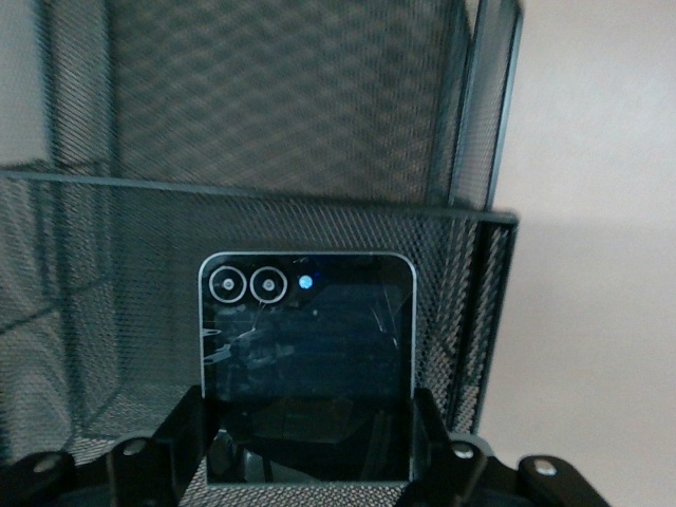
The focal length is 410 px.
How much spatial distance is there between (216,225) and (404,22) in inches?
7.85

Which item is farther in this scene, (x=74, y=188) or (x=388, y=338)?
(x=74, y=188)

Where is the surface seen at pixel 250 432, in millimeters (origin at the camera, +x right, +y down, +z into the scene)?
(-32, 63, 144)

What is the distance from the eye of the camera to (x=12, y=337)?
0.720 ft

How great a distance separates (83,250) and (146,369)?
0.114 m

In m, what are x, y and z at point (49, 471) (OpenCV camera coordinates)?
(-0.072, 0.053, 0.100)

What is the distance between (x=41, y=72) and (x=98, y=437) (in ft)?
0.789

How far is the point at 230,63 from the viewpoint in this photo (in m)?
0.287

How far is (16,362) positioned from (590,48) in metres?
0.425

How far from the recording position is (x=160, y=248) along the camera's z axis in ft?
1.023

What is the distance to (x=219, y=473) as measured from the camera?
0.142 meters

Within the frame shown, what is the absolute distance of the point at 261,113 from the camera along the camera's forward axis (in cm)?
29.6

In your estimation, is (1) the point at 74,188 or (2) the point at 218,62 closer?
(1) the point at 74,188

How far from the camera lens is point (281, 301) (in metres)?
0.141

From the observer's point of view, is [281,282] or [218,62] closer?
[281,282]

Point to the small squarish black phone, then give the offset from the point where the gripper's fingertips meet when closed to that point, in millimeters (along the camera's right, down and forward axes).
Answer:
(307, 359), offset (-1, -23, -20)

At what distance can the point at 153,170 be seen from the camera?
0.304 m

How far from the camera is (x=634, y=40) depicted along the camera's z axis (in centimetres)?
29.5
